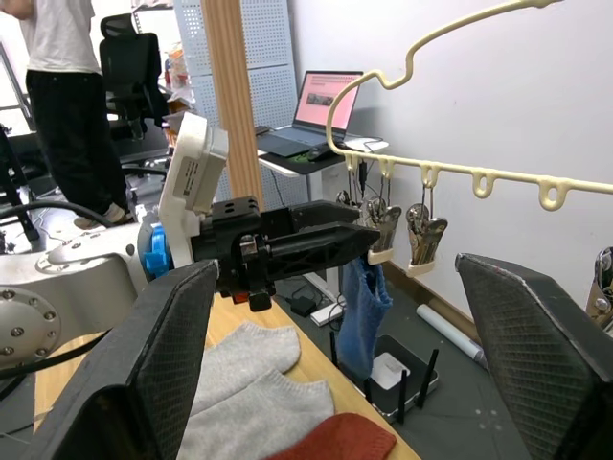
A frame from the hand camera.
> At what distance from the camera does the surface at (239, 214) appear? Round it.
9 in, roughly.
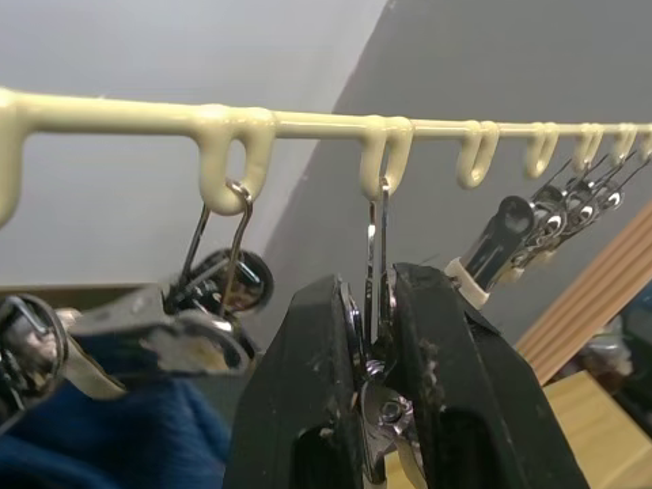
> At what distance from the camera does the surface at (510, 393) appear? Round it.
3 in, roughly.
